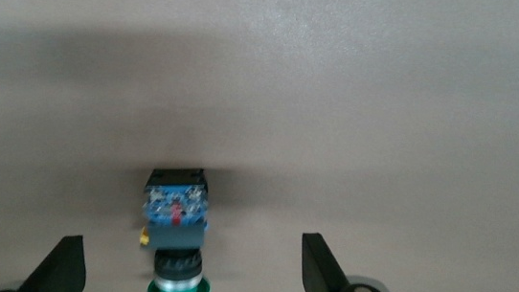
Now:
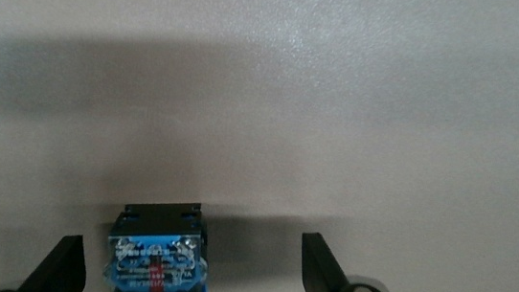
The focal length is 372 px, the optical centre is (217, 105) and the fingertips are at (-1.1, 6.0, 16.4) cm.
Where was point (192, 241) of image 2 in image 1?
[198, 190]
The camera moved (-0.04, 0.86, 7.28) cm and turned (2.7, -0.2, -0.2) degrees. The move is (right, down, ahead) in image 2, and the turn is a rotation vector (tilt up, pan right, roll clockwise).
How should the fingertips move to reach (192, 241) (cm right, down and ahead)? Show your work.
Match in image 1: (198, 190)
Lens distortion: small
Corrected for the turn = (198, 190) rotated by (-2.7, 0.2, 0.2) degrees = (199, 209)
Parallax in y = 209 - 241 = -32 px
Pixels from centre = 209 - 105 = 104 px
Depth = (focal length × move down - pixels from centre × move ahead) / parallax = (372 × 0.86 - 104 × 7.28) / (-32) = (319.92 - 757.12) / (-32) = -437.2 / (-32) = 13.7 cm
Right of the camera = (x - centre x) × depth / focal length = (192 - 217) × 13.7 / 372 = -0.9 cm
Down from the camera = (y - centre y) × depth / focal length = (241 - 105) × 13.7 / 372 = 5.0 cm
From the fingertips = (right, down, depth) - fingertips = (-0.9, 5.0, 13.7) - (-1.1, 6.0, 16.4) = (0.2, -1.0, -2.7) cm
If I closed now, would that point be between the fingertips? maybe
